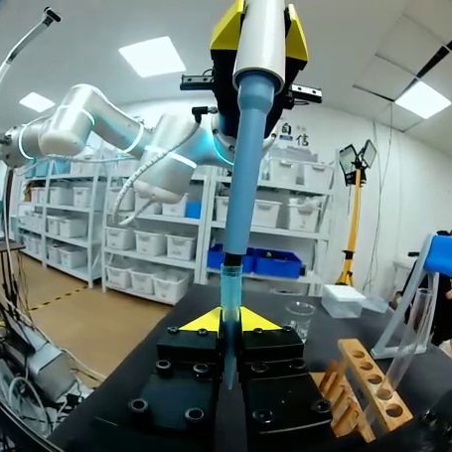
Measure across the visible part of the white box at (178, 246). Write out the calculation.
True span ≈ 28.4 cm
Edges: (167, 246), (195, 248)
Span in the image = √((195 − 167)² + (248 − 246)²) = 28 px
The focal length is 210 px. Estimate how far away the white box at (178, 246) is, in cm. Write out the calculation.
Depth = focal length × true span ÷ span in the image = 210 × 28.4 ÷ 28 = 213.0 cm
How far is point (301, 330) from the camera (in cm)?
37.2
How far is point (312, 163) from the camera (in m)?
1.782
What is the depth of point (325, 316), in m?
0.530
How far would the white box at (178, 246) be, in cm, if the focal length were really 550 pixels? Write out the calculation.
Depth = focal length × true span ÷ span in the image = 550 × 28.4 ÷ 28 = 557.9 cm
